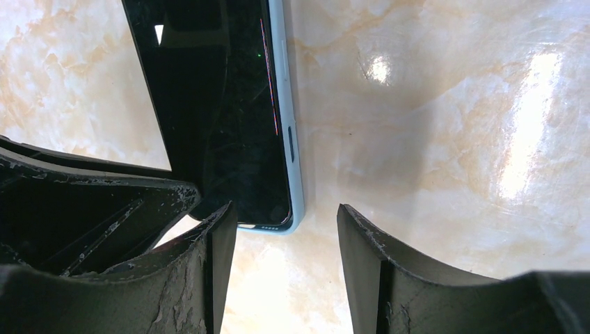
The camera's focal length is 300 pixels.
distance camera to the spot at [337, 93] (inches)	5.7
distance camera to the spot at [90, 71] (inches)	8.1
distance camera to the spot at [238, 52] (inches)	5.6
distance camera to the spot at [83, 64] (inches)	8.1
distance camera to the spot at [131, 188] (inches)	5.5
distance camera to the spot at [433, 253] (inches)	6.0
